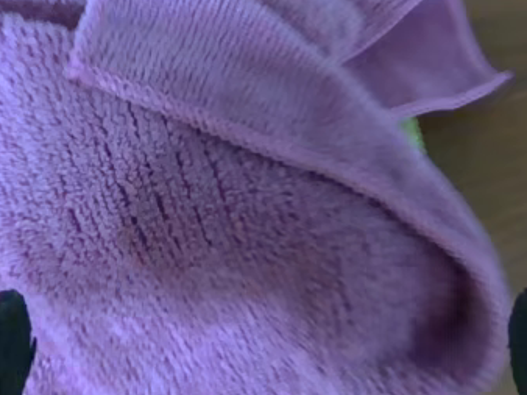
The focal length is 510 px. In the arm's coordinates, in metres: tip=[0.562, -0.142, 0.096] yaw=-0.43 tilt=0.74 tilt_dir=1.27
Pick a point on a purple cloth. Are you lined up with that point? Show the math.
Purple cloth: at (175, 67)
Going straight down, the gripper lands at: (281, 323)
Error right in the image ≈ -0.026 m
Error up in the image ≈ 0.065 m
Image right, in the arm's axes = (cos(yaw), sin(yaw)) = (cos(-0.43), sin(-0.43)) = (0.909, -0.417)
Image up, in the arm's axes = (-sin(yaw), cos(yaw)) = (0.417, 0.909)
Move = error right × image right + error up × image up = -0.026 × (0.909, -0.417) + 0.065 × (0.417, 0.909) = (0.003, 0.070) m
Goal = tip + move = (0.562, -0.142) + (0.003, 0.070) = (0.565, -0.072) m
Distance to move = √(0.003² + 0.070²) = 0.070 m
Lined up (within 0.02 m)? 0.070 ≥ 0.02, so no
